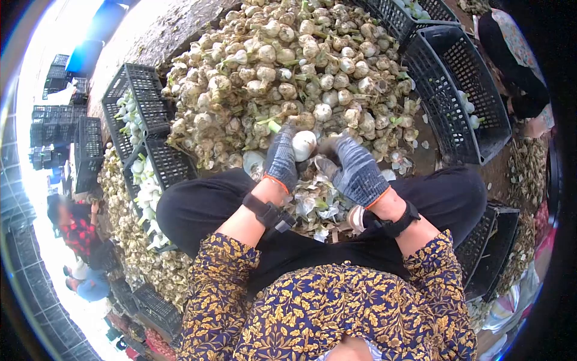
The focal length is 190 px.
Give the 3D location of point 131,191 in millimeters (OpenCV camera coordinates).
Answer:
(-725, 56, 699)

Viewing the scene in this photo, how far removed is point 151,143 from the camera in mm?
598

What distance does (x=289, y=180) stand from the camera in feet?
1.019

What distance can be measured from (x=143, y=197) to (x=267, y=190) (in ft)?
2.080

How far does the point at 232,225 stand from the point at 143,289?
162.1cm

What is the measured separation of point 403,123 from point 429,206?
15.64 inches

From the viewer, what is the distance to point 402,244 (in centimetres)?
24.1

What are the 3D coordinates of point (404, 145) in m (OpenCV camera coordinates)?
(0.461, -0.127, 0.558)

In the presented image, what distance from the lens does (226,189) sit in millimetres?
360

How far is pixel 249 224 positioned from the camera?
0.938ft

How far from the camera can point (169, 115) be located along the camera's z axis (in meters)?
0.771

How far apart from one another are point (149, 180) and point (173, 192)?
0.442 meters

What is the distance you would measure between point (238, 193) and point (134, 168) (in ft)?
2.079

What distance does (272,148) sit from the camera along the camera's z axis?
309mm

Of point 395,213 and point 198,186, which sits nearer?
point 395,213

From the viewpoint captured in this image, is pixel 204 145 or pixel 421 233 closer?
pixel 421 233

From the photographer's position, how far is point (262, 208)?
0.957 feet

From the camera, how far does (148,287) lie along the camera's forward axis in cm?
111.3

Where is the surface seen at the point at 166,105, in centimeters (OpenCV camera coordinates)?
(-56.4, -37.6, 74.8)

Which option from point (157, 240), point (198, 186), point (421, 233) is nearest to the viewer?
point (421, 233)

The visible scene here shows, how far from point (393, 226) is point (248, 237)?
23.3 centimetres

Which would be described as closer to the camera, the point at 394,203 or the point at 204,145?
the point at 394,203

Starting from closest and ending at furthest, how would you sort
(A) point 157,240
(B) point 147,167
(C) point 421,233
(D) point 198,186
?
1. (C) point 421,233
2. (D) point 198,186
3. (B) point 147,167
4. (A) point 157,240
